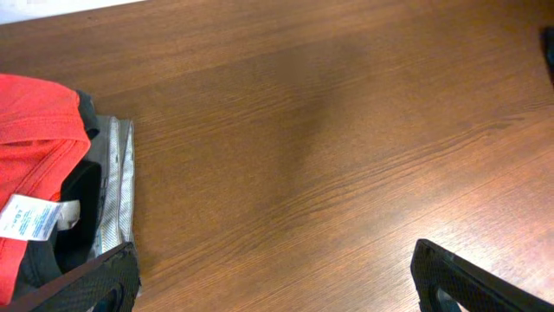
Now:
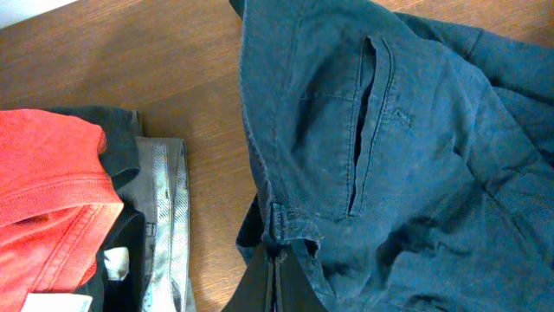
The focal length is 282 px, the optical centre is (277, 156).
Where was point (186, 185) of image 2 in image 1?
[132, 157]
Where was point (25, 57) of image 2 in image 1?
out of view
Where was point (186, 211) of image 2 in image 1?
[131, 177]
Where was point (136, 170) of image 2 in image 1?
[97, 131]
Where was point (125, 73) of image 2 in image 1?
[81, 73]
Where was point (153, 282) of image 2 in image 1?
[102, 225]
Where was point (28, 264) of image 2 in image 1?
[11, 176]
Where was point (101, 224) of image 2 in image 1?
[73, 156]
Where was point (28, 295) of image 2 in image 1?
[13, 195]
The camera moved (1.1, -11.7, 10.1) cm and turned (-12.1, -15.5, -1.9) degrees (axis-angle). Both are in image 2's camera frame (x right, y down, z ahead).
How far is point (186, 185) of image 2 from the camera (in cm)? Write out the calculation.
In image 1: (132, 157)
Lens distortion: small
Corrected for the turn = (132, 157) rotated by (12.1, 15.5, 1.9) degrees = (218, 96)
Shift in y = 96 - 185 = -89 px
Pixels from centre = 96 - 156 = -60 px
Depth = (focal length × move down - pixels from centre × move ahead) / shift = (282 × (-11.7) - (-60) × 10.1) / (-89) = (-3299.4 - (-606)) / (-89) = -2693.4 / (-89) = 30.3 cm
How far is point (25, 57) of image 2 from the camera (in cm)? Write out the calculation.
In image 1: out of view, so can't triangulate
Depth by eye ≈ 32.6 cm
